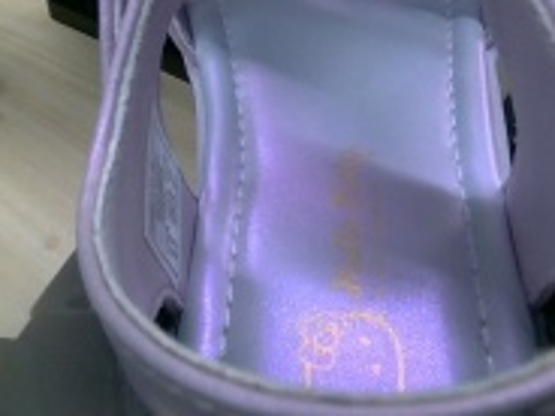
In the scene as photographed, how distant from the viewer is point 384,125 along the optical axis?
9.8cm

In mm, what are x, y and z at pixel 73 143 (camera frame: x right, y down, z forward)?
(-85, -27, 277)

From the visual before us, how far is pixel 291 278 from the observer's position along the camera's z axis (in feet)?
0.289

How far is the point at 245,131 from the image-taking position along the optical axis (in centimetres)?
9.9

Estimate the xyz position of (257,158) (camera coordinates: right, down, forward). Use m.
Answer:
(-0.003, -0.007, 0.097)

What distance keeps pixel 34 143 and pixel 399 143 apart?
217 millimetres

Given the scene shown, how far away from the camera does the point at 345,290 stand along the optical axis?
8.6 centimetres

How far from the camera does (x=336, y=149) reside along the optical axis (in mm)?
97

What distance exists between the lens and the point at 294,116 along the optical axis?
0.100 metres

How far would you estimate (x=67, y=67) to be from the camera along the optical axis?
1.021 feet

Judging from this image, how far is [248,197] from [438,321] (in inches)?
1.24

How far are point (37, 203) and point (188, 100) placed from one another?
0.081m

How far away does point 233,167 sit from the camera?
0.096 m

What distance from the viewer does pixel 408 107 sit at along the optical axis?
0.099m

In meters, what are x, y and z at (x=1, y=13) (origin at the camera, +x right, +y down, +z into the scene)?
(-0.144, -0.102, 0.343)
